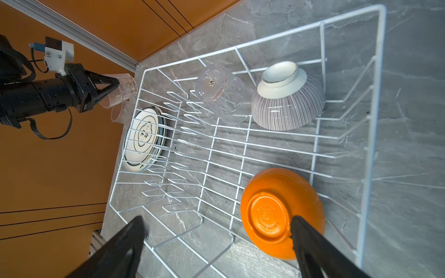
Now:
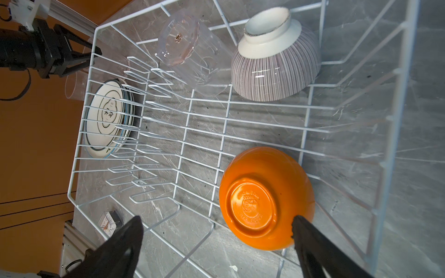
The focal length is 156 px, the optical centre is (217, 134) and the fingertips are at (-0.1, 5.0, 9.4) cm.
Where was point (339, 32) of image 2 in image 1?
[341, 76]
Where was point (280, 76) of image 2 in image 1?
[291, 111]
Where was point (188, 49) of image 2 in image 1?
[220, 91]
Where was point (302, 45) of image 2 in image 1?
[307, 90]
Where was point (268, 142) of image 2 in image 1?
[283, 164]
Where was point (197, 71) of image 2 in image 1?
[223, 103]
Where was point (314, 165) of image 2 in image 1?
[324, 186]
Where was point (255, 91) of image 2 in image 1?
[271, 122]
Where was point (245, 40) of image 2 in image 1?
[262, 84]
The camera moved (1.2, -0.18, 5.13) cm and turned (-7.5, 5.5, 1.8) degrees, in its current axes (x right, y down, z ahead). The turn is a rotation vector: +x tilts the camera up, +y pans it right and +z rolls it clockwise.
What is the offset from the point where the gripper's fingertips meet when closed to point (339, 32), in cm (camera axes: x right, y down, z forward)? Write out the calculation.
Match in image 1: (341, 76)
Lens distortion: small, but non-square pixels can throw off triangulation
Depth ≈ 20.2 cm
Right of the camera ≈ 15.9 cm
Down from the camera ≈ -12.4 cm
Offset = (right, down, depth) - fingertips = (15.9, -12.4, 20.2) - (-0.1, 5.0, 9.4) = (16.0, -17.4, 10.8) cm
Would the fingertips close on that exact spot? no
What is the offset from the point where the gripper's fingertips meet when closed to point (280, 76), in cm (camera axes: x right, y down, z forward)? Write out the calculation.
Match in image 1: (291, 111)
Lens distortion: small, but non-square pixels can throw off triangulation
Depth ≈ 16.6 cm
Right of the camera ≈ 6.8 cm
Down from the camera ≈ -5.8 cm
Offset = (right, down, depth) - fingertips = (6.8, -5.8, 16.6) - (-0.1, 5.0, 9.4) = (6.9, -10.8, 7.2) cm
Would the fingertips close on that exact spot? no
